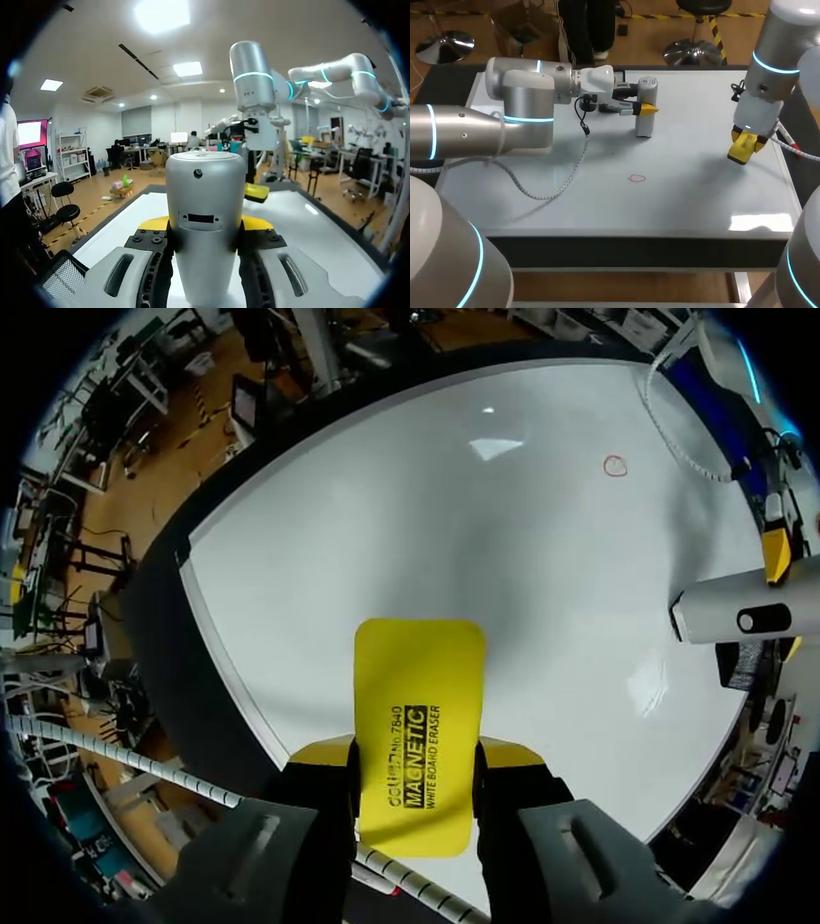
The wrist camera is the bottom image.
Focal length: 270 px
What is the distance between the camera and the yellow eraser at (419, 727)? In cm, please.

around 9.4 cm

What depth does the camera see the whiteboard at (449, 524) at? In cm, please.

around 17.6 cm

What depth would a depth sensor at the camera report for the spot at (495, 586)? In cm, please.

around 17.3 cm

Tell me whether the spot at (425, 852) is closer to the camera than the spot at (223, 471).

yes

